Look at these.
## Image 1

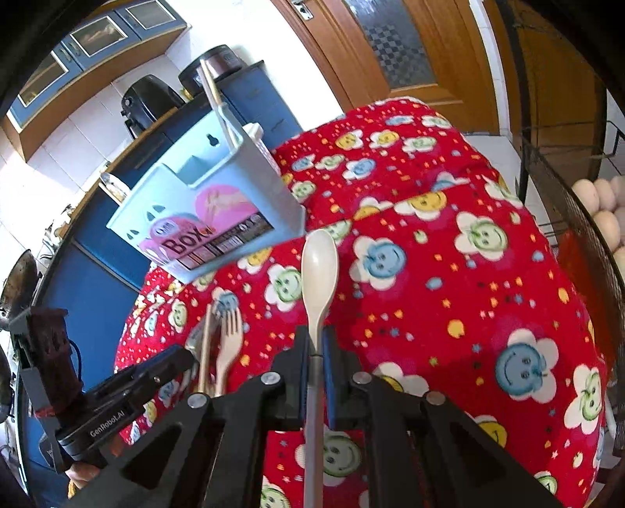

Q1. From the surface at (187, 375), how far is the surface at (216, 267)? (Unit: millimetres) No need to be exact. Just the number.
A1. 119

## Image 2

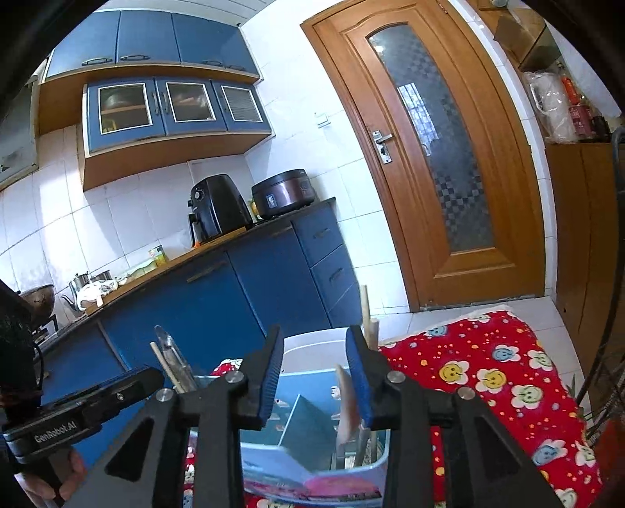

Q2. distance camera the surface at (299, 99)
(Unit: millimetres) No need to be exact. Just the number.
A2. 1139

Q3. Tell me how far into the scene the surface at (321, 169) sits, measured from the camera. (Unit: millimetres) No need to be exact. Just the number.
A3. 1288

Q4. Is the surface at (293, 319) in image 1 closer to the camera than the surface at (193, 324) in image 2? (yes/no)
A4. Yes

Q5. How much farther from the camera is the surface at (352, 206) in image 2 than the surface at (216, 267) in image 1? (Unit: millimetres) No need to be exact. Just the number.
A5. 1049

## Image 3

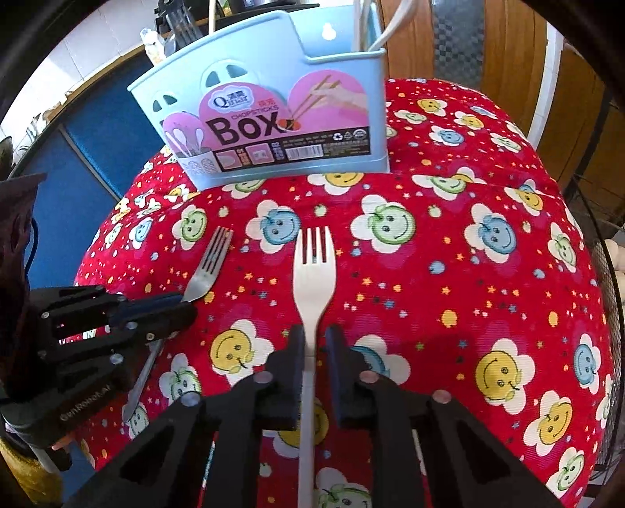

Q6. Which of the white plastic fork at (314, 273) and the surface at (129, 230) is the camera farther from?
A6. surface at (129, 230)

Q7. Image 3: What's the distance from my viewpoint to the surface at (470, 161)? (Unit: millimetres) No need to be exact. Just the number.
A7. 165

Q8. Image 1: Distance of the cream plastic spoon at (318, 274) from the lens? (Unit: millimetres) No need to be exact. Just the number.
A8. 135

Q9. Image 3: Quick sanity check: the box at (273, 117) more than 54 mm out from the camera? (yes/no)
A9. Yes

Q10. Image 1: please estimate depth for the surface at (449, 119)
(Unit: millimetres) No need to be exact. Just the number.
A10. 928

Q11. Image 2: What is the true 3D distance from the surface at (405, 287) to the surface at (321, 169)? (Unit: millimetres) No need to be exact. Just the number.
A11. 836

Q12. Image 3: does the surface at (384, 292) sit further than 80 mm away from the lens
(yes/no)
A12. Yes

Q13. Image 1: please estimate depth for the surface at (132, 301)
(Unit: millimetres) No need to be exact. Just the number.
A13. 564

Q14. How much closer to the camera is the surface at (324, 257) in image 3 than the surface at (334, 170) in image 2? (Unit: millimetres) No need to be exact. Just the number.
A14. 1109

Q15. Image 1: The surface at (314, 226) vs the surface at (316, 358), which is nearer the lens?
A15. surface at (316, 358)

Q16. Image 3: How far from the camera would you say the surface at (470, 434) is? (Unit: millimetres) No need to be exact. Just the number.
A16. 48

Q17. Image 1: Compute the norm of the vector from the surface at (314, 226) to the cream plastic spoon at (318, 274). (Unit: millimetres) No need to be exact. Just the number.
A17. 103

